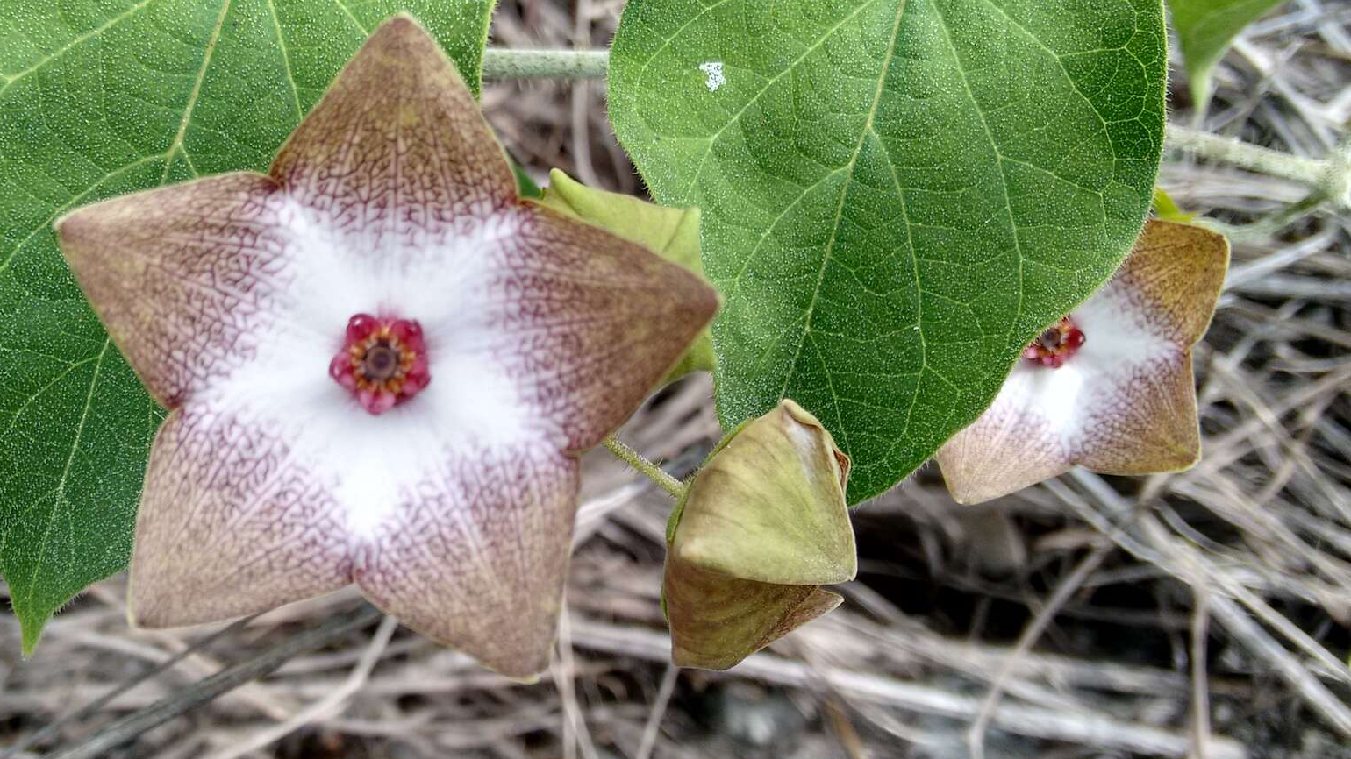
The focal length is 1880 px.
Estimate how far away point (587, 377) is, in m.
0.174
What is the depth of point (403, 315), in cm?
18.7
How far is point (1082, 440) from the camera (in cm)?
21.7
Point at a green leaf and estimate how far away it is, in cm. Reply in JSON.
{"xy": [124, 67], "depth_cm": 18.4}
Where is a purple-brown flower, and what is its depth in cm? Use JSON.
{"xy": [377, 367], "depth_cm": 18.6}
